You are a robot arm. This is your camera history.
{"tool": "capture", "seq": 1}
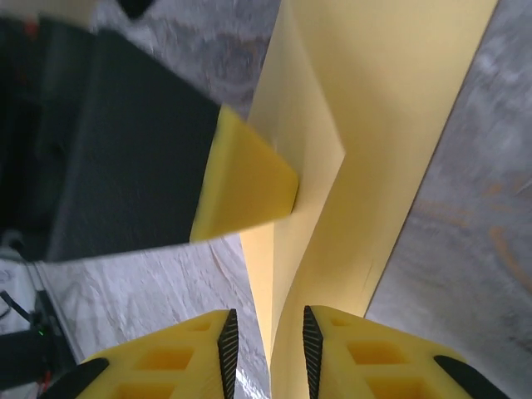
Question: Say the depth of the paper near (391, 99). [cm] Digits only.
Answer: 11.3

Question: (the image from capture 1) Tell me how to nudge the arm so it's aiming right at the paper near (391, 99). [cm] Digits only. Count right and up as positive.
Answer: 4.3, 5.5

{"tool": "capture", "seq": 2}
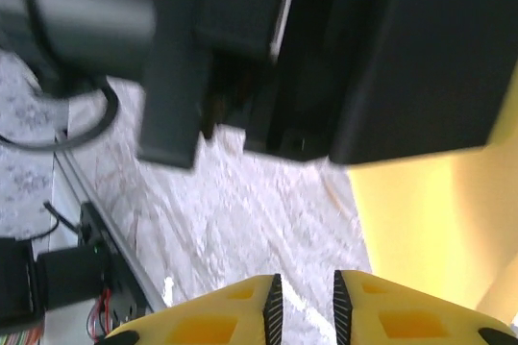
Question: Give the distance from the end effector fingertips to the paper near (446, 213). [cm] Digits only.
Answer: 7.0

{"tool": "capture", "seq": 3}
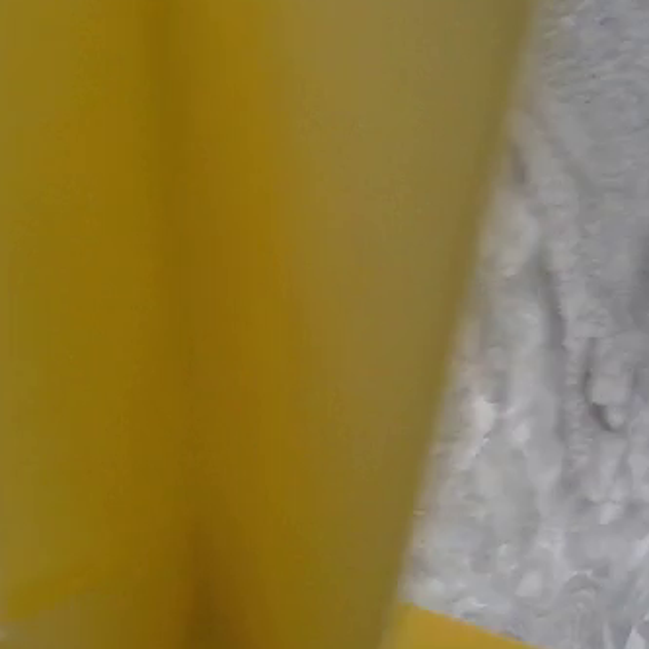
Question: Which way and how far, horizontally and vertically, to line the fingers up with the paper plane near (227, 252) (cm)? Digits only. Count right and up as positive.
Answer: -0.1, 3.9

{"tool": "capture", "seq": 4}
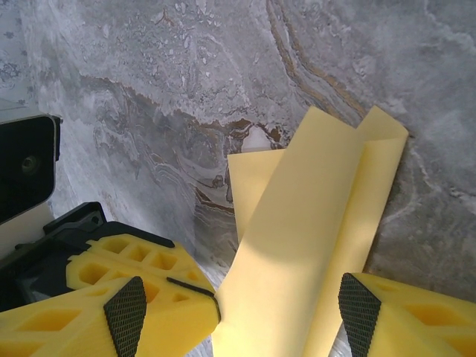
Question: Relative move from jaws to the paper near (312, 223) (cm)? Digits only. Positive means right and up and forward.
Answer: 2.4, 1.6, 1.3

